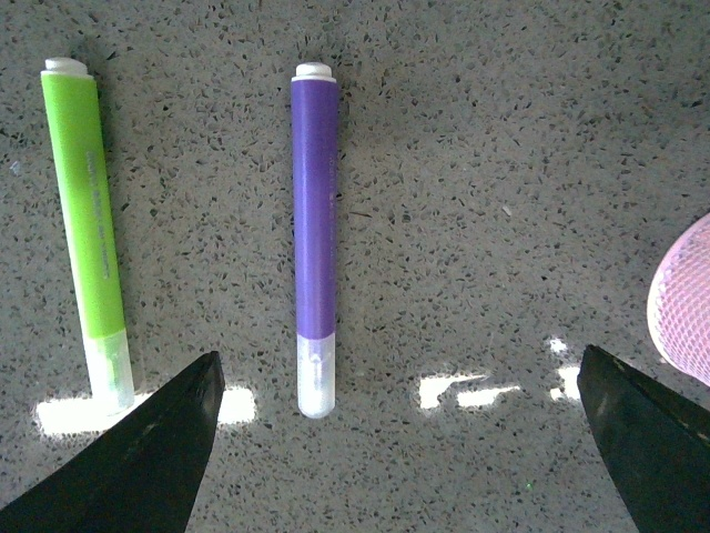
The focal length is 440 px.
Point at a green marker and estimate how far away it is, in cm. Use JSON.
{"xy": [68, 83], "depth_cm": 14.4}
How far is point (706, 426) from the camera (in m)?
0.073
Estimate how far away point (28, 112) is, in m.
0.157
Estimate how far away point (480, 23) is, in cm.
15.4
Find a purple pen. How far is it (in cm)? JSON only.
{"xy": [314, 88], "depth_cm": 14.6}
